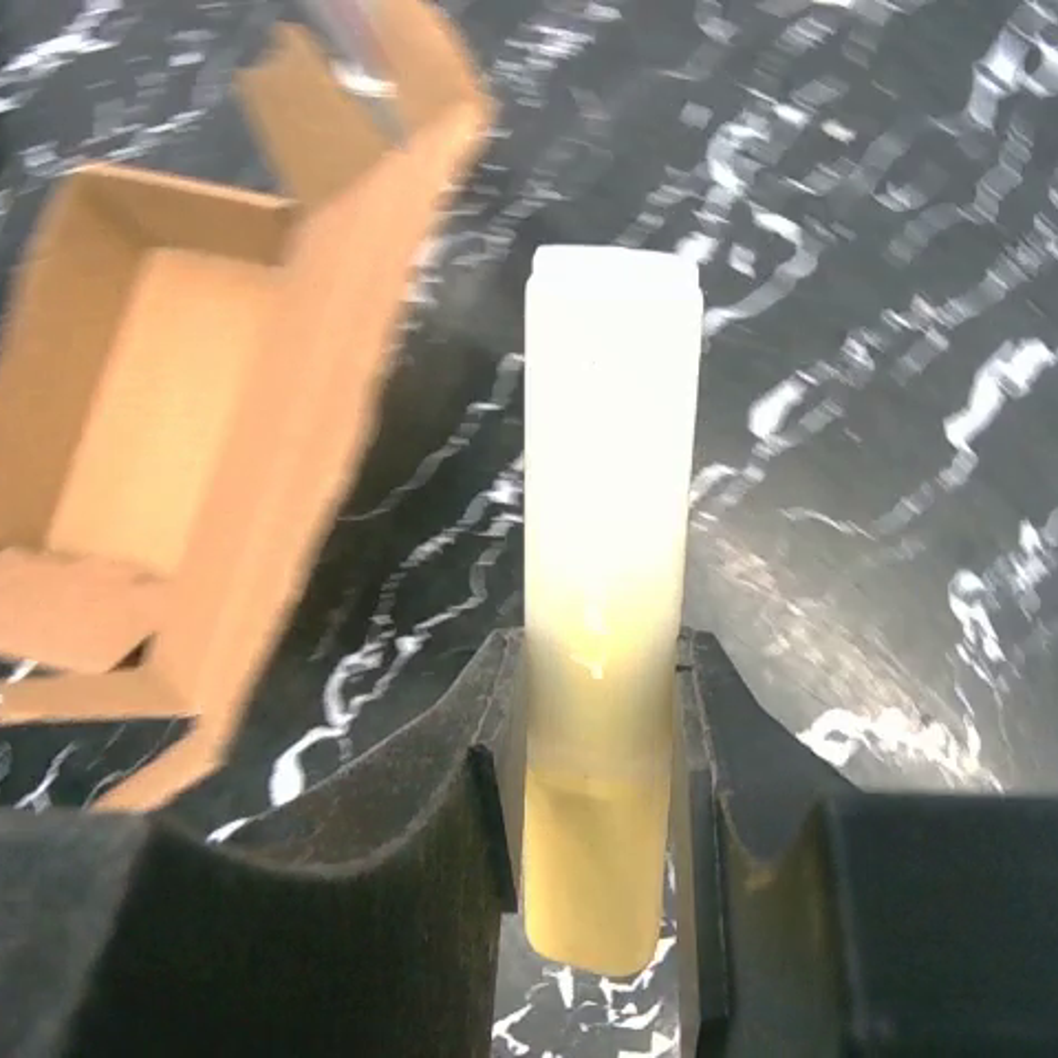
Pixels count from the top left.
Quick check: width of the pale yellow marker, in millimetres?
22
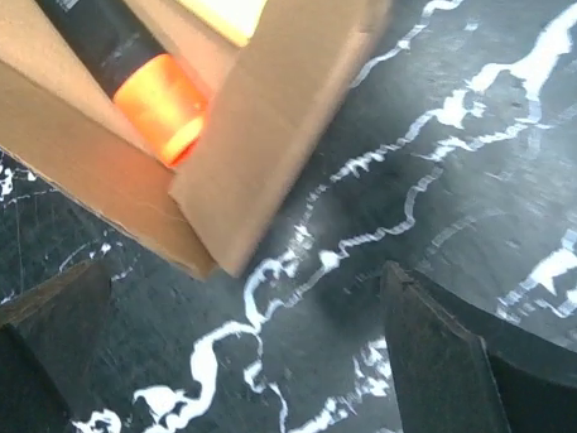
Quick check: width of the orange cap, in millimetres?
33
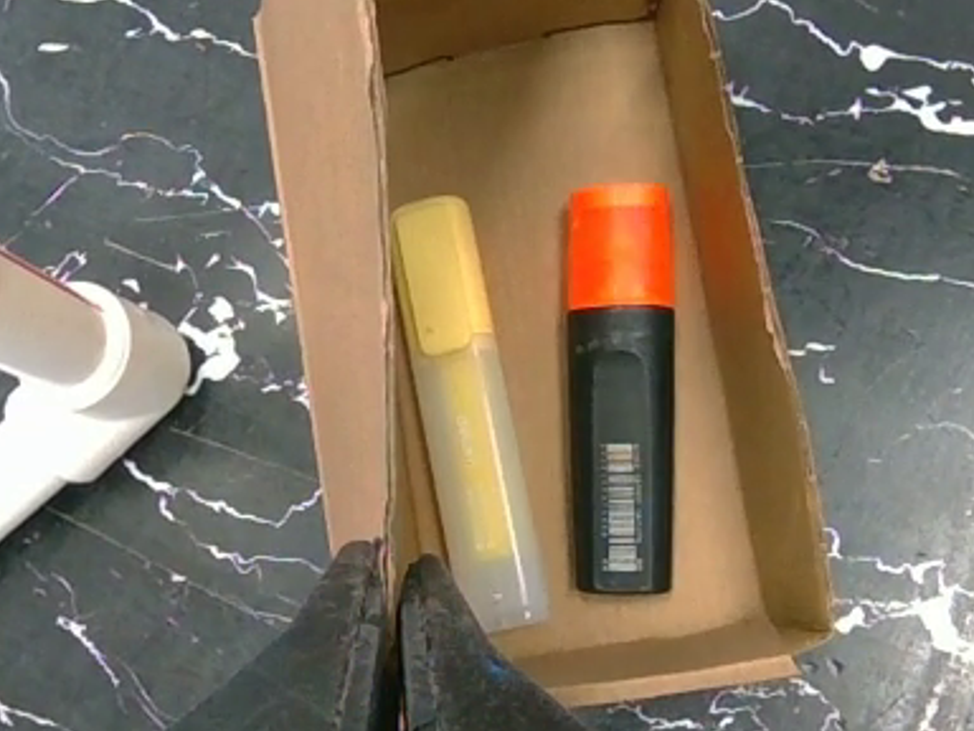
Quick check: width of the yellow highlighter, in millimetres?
23
